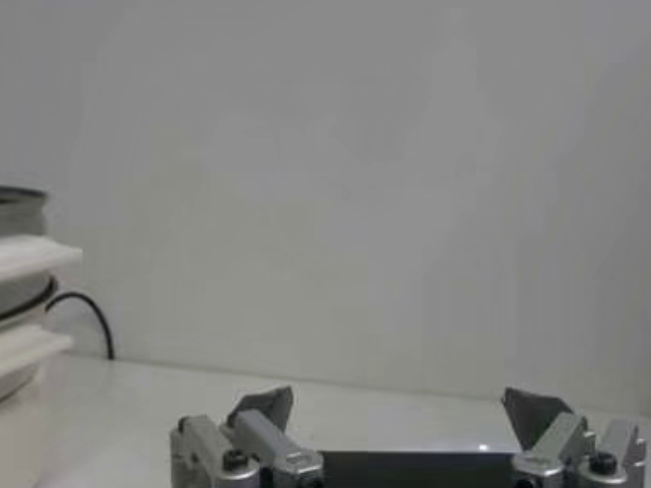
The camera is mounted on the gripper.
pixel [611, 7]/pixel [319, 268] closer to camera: pixel [611, 7]
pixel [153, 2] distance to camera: 63.2 cm
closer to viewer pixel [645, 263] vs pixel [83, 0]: pixel [645, 263]
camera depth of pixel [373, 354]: 63.3 cm
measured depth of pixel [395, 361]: 62.9 cm
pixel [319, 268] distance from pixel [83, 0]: 39.6 cm
